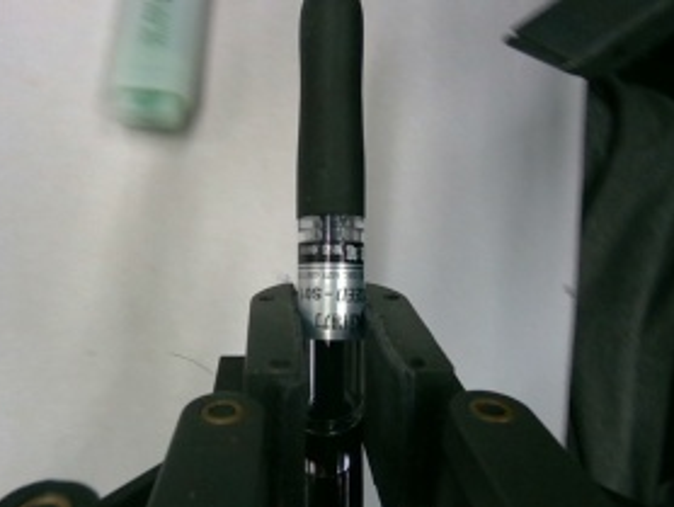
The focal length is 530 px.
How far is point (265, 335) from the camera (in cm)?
8.8
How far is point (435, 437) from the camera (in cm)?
7.6
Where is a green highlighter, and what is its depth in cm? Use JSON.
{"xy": [161, 32], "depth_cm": 16.3}
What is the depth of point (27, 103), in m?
0.170
